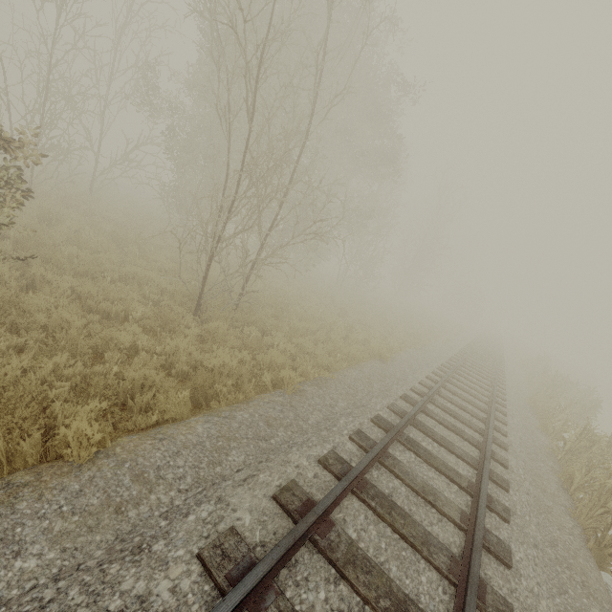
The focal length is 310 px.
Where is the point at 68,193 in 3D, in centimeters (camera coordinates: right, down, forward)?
(-1184, -560, 1524)

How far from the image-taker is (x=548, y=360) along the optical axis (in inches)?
1121

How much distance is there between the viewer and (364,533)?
347cm

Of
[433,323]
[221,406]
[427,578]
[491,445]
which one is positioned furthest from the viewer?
[433,323]

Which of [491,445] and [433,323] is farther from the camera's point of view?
[433,323]

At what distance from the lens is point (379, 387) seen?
8.05m

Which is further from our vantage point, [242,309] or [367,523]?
[242,309]

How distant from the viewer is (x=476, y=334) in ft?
106

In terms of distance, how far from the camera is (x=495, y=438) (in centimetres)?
747

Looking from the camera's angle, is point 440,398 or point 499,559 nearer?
point 499,559

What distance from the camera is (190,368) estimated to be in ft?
20.1

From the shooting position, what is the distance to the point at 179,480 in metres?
3.31

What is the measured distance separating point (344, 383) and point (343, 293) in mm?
14197

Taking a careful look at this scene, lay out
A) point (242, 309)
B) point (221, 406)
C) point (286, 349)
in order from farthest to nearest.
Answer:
point (242, 309) → point (286, 349) → point (221, 406)

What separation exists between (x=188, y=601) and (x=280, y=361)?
186 inches

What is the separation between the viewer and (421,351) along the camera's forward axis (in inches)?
575

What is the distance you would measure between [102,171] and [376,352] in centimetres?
1738

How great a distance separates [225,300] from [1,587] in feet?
28.3

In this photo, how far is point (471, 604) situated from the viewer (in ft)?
9.56

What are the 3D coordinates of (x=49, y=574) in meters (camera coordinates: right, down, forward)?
(-1.86, 1.95, 2.22)

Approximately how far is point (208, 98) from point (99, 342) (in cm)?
1264

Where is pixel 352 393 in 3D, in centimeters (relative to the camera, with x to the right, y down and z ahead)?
(107, 202, 707)

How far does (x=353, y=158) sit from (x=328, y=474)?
61.5ft
